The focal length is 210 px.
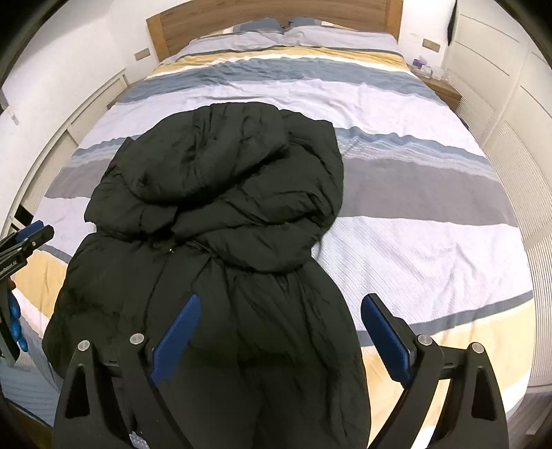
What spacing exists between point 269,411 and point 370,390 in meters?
0.139

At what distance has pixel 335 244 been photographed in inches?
12.44

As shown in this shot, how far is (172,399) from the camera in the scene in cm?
17.2

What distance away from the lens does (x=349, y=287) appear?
28.3cm

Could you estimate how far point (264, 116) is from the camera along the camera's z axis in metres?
0.327

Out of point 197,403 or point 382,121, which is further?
point 382,121

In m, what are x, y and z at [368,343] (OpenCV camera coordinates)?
(0.120, 0.149, 0.247)

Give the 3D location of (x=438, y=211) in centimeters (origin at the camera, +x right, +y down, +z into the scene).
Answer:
(31.2, -4.6, 33.4)

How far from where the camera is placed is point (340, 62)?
2.410 ft

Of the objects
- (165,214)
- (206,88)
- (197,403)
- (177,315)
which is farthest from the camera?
(206,88)

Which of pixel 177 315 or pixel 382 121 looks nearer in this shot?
pixel 177 315

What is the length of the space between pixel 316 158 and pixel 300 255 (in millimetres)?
156

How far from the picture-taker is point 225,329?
0.726ft

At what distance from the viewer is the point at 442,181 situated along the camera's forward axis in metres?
0.367

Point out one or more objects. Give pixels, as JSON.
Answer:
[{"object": "low white cabinet", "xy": [69, 131]}]

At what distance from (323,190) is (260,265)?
13.5 cm

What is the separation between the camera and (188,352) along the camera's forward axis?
20.4cm

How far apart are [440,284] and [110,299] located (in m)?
0.519
